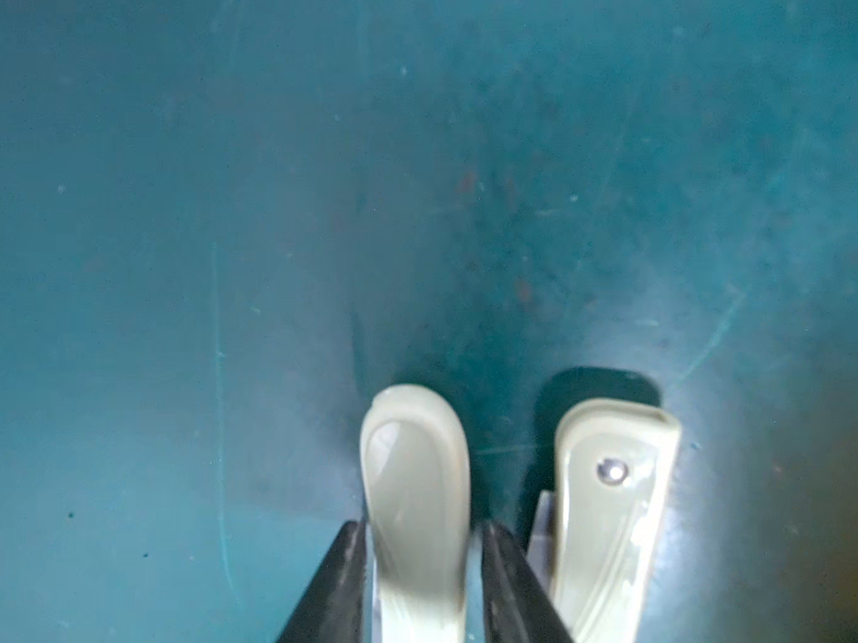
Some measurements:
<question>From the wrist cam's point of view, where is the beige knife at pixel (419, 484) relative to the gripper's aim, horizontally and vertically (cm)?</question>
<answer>Slide 0.2 cm to the left and 2.3 cm up.</answer>
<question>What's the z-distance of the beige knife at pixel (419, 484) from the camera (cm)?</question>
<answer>The depth is 8.3 cm.</answer>
